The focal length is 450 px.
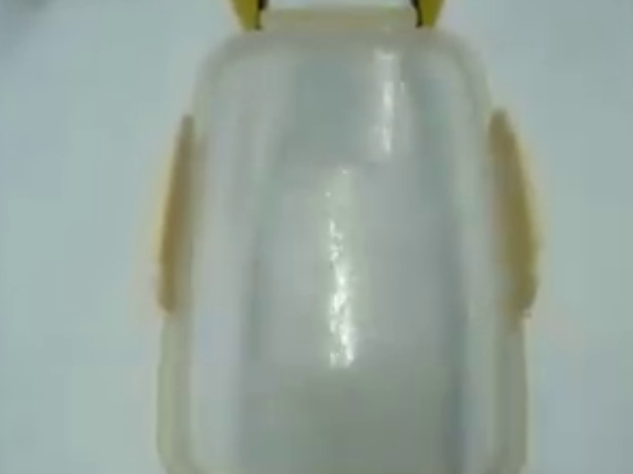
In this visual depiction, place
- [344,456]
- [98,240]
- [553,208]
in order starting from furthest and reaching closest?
[98,240] > [553,208] > [344,456]

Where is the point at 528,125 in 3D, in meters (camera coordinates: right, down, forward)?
(0.133, -0.076, 0.257)

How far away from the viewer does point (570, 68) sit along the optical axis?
0.273 m

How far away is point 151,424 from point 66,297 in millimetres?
105

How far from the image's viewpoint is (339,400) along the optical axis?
16.7cm

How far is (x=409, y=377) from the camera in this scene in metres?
0.169

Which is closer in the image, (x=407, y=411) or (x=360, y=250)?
(x=407, y=411)

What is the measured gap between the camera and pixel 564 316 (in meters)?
0.208

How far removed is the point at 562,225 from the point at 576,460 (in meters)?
0.130

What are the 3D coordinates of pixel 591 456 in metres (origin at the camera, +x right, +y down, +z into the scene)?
(0.143, 0.107, 0.177)

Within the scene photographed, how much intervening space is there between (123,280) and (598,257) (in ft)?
0.919

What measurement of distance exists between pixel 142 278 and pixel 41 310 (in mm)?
85

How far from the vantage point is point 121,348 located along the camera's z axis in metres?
0.238

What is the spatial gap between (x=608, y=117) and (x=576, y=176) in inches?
2.56

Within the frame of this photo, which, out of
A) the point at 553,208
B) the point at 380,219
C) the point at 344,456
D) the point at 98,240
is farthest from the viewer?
the point at 98,240

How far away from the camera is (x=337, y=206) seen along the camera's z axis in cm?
20.3

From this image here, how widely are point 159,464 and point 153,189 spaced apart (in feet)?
0.553

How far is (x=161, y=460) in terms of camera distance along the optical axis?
0.209 meters

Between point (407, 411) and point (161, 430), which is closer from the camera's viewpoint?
point (407, 411)

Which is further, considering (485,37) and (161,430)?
(485,37)

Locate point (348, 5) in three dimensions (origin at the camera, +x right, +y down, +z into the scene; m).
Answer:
(0.023, -0.187, 0.323)

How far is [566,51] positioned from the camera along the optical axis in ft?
0.920

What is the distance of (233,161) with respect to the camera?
0.219 m
